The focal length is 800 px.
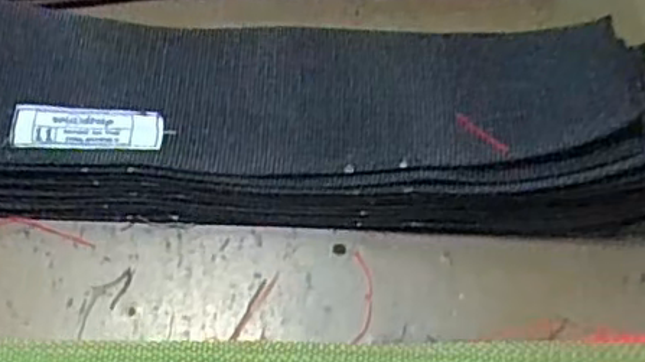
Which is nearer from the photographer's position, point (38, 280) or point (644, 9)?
point (38, 280)

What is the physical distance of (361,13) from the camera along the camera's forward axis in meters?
0.382

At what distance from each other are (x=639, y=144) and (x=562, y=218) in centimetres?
3.9

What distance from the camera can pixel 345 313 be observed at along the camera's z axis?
0.310 m

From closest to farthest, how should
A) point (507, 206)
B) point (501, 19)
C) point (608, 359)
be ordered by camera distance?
point (608, 359)
point (507, 206)
point (501, 19)

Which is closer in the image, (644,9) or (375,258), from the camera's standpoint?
(375,258)

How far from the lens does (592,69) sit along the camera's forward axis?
12.79 inches

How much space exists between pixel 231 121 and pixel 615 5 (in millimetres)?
191

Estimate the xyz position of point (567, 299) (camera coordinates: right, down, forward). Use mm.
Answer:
(93, 45, 315)

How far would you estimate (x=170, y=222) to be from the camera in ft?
1.073

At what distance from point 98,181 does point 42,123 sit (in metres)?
0.034

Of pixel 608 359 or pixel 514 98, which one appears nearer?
pixel 608 359

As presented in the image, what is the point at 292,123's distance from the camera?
32.7 cm

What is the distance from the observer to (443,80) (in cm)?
33.5

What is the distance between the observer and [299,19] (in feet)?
1.238

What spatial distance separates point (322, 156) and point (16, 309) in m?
0.135

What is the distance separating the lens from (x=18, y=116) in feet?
1.045

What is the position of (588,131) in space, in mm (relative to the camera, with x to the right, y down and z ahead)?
(96, -18, 301)

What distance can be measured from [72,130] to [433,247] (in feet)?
0.500

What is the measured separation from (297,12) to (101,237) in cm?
14.1

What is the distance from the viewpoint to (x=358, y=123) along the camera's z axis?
12.77 inches

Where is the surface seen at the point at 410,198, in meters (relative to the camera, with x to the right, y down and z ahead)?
(0.033, 0.007, 0.312)

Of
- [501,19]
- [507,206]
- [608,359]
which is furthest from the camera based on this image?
[501,19]
